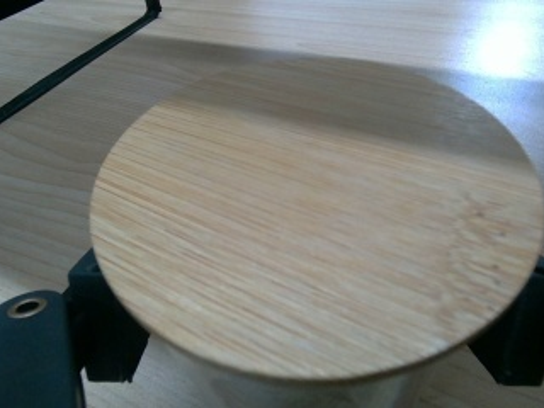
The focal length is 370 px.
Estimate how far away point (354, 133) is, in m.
0.09
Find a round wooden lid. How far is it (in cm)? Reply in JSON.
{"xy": [317, 211], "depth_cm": 7.2}
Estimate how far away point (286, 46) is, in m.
0.28
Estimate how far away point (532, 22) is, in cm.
27.5
